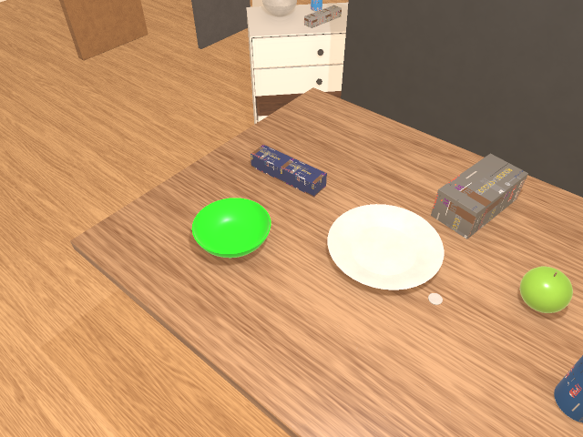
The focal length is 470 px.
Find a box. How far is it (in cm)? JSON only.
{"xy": [289, 170], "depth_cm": 105.3}
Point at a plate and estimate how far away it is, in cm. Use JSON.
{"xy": [385, 247], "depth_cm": 93.5}
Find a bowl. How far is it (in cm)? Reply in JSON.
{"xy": [231, 227], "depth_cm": 97.6}
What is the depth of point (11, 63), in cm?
330.2
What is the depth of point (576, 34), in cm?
102.9
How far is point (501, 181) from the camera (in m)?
0.968
